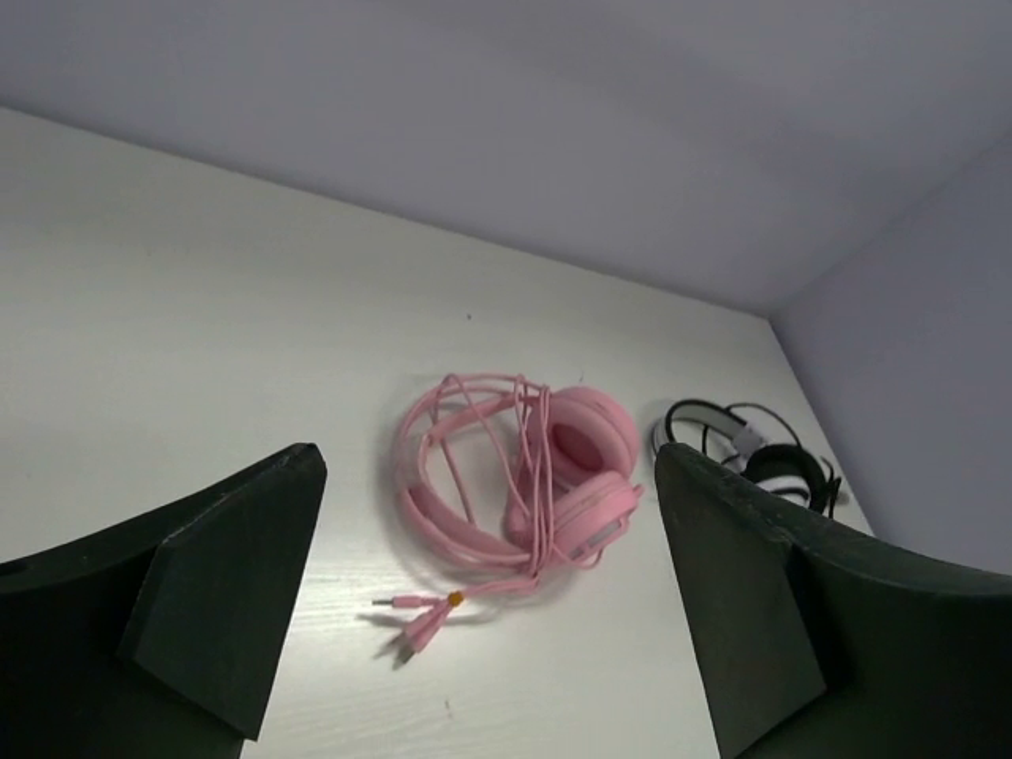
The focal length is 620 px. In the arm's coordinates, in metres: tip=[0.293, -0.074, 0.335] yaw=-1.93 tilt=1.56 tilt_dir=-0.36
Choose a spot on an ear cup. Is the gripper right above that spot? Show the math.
Ear cup: at (592, 434)
Going straight down, the gripper lands at: (242, 709)
Gap right in the picture ≈ 0.216 m
Gap up in the picture ≈ 0.219 m
Picture right, in the arm's axes = (cos(yaw), sin(yaw)) = (cos(-1.93), sin(-1.93)) = (-0.352, -0.936)
Picture up, in the arm's axes = (-sin(yaw), cos(yaw)) = (0.936, -0.352)
Move = gap right · picture right + gap up · picture up = 0.216 · (-0.352, -0.936) + 0.219 · (0.936, -0.352) = (0.129, -0.279) m
New position = tip + move = (0.293, -0.074) + (0.129, -0.279) = (0.422, -0.353) m
Distance to move = √(0.129² + (-0.279)²) = 0.307 m
Lined up (within 0.02 m)? 0.307 ≥ 0.02, so no
